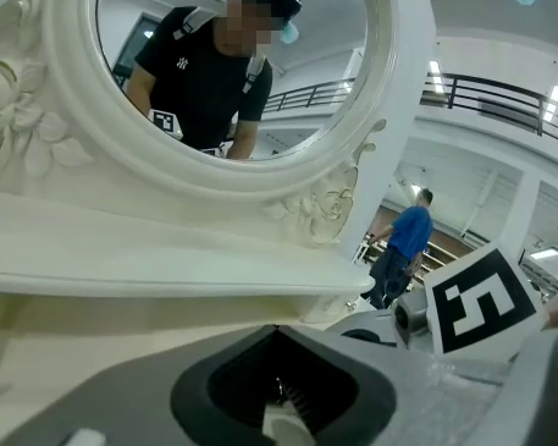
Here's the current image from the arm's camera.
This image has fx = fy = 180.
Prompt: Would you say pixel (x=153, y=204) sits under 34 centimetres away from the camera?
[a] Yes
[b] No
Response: a

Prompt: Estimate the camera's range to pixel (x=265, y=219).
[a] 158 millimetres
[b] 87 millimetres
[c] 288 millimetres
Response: c

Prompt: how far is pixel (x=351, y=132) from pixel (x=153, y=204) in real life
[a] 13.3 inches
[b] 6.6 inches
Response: a

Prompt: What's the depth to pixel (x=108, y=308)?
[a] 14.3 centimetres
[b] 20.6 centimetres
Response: a

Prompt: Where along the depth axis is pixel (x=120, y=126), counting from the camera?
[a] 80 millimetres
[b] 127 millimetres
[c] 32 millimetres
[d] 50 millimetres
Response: b

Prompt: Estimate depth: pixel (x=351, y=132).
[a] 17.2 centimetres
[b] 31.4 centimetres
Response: b

